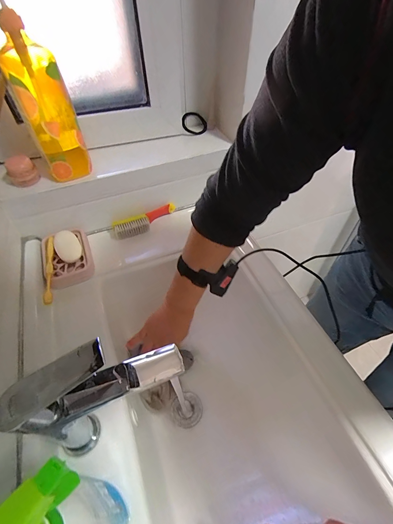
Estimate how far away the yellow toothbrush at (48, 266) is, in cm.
52.9
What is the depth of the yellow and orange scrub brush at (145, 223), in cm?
64.0
